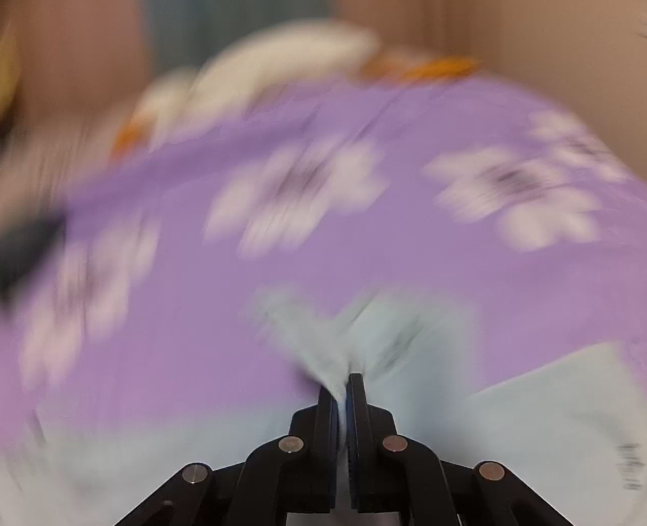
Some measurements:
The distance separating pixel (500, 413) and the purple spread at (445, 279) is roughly 119 millimeters.
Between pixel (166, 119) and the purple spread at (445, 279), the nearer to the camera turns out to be the purple spread at (445, 279).
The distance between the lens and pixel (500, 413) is 147 millimeters.
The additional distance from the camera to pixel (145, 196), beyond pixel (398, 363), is 296 millimeters.
